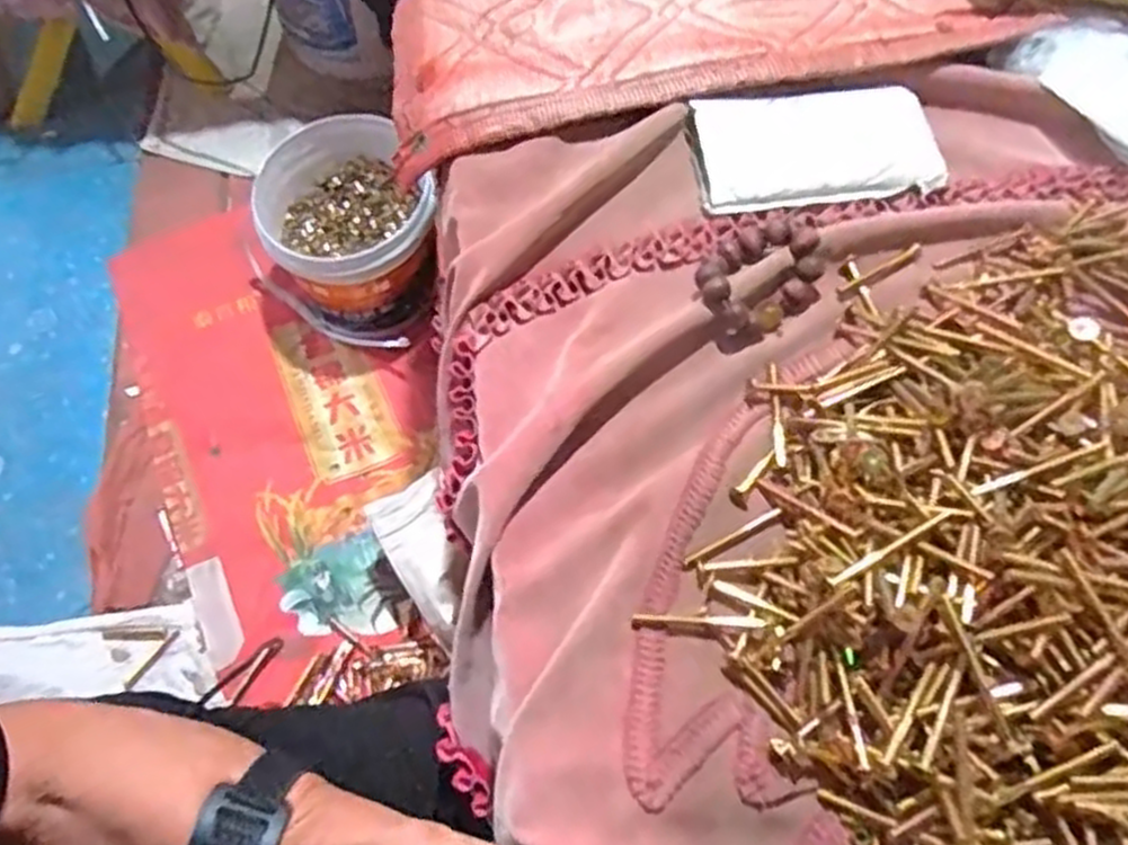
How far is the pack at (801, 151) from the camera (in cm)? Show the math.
Endpoints: (695, 159), (934, 135)
Actual size ≈ 16.6 cm
Size in the image = sqrt((934 - 695)^2 + (159 - 135)^2) = 240 px
Focal length ≈ 850 px
Depth = focal length * actual size / size in the image = 850 * 16.6 / 240 = 58.8 cm
